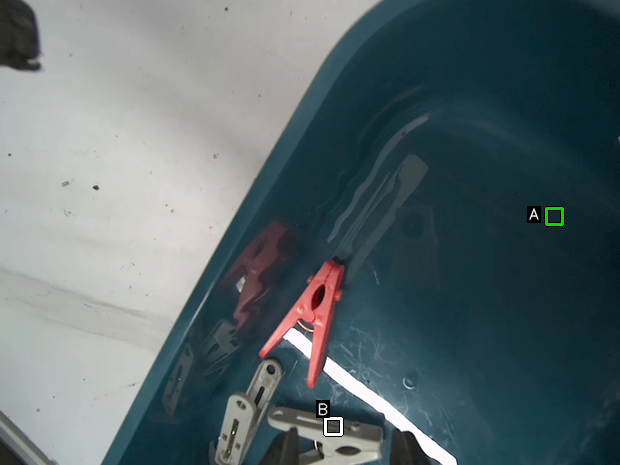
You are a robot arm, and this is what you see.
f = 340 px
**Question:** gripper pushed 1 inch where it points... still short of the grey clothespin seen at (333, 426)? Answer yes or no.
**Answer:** Yes

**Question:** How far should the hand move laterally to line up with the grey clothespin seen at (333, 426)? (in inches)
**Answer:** The arm's lateral step to align the jaws with the grey clothespin seen at (333, 426) is 0.3 inches left.

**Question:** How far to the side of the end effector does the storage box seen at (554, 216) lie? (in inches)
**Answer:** The lateral offset of the storage box seen at (554, 216) from the gripper fingertips is 3.2 inches right.

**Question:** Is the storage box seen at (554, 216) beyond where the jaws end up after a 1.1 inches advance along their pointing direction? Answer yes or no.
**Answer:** Yes

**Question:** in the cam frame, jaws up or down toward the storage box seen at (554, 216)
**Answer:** For the jaws to point directly at the storage box seen at (554, 216), the camera frame direction is up.

